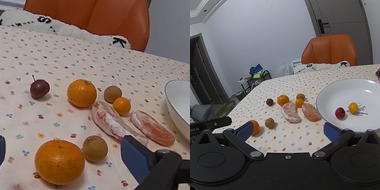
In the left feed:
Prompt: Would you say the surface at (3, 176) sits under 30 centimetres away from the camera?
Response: yes

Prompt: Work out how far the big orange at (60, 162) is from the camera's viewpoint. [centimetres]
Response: 18.7 centimetres

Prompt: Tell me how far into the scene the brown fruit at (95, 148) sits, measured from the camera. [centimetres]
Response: 23.7 centimetres

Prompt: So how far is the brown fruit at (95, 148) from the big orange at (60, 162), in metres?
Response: 0.057 metres

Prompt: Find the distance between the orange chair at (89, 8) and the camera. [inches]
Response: 34.8 inches

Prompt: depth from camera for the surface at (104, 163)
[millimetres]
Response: 248 millimetres

